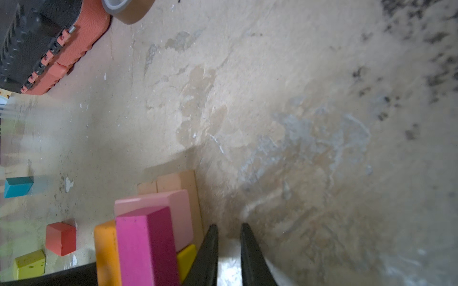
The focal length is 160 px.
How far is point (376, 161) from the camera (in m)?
0.07
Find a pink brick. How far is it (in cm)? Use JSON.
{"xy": [148, 265], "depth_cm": 7.4}
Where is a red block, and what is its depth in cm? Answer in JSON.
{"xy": [61, 232], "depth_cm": 20.7}
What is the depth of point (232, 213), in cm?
10.3
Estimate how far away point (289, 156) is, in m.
0.09
